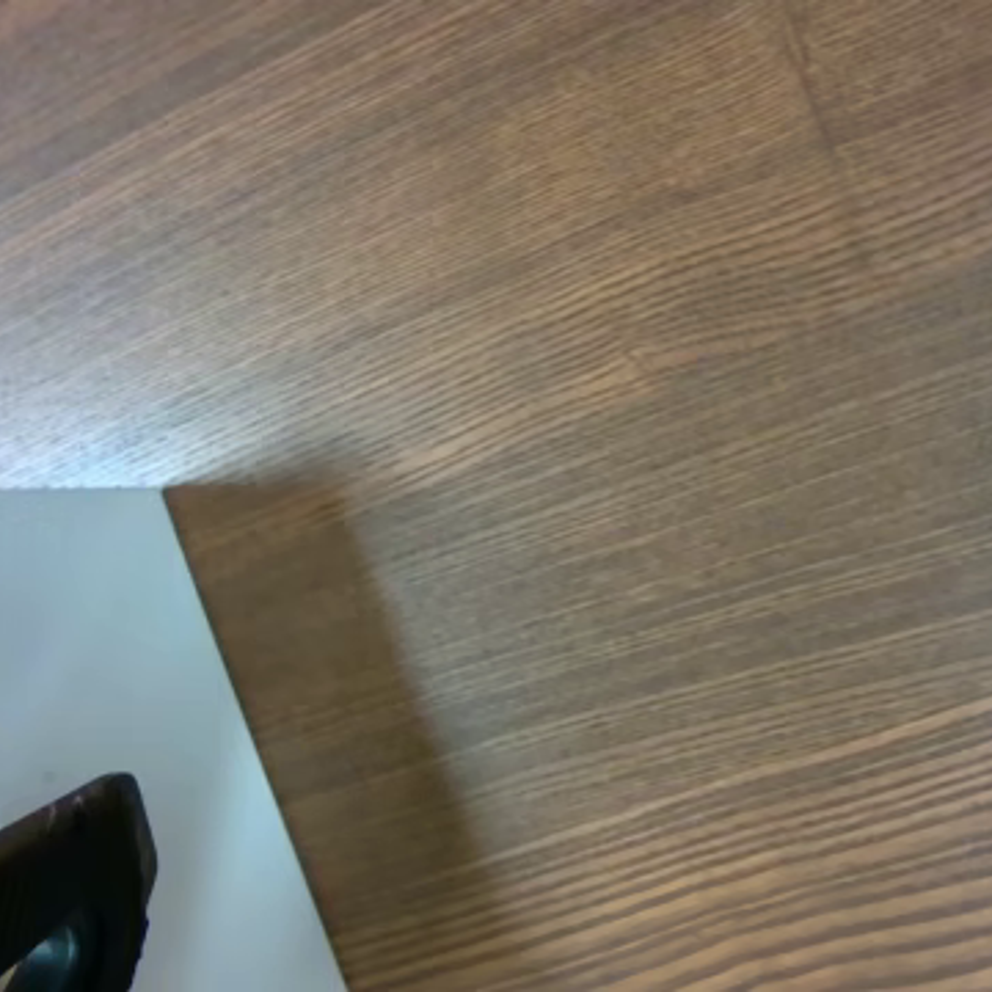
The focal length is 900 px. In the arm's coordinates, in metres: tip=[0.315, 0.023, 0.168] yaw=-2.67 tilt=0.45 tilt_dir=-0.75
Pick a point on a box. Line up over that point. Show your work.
Box: at (42, 577)
Spot straight below the gripper: (700, 608)
Offset right in the image ~ -0.173 m
Offset up in the image ~ 0.010 m
Image right, in the arm's axes = (cos(yaw), sin(yaw)) = (cos(-2.67), sin(-2.67)) = (-0.891, -0.454)
Image up, in the arm's axes = (-sin(yaw), cos(yaw)) = (0.454, -0.891)
Move = offset right * image right + offset up * image up = -0.173 * (-0.891, -0.454) + 0.010 * (0.454, -0.891) = (0.159, 0.070) m
Goal = tip + move = (0.315, 0.023) + (0.159, 0.070) = (0.474, 0.093) m
Length of the move = sqrt(0.159**2 + 0.070**2) = 0.174 m
Lined up before moving (within 0.02 m)? 0.174 >= 0.02, so no
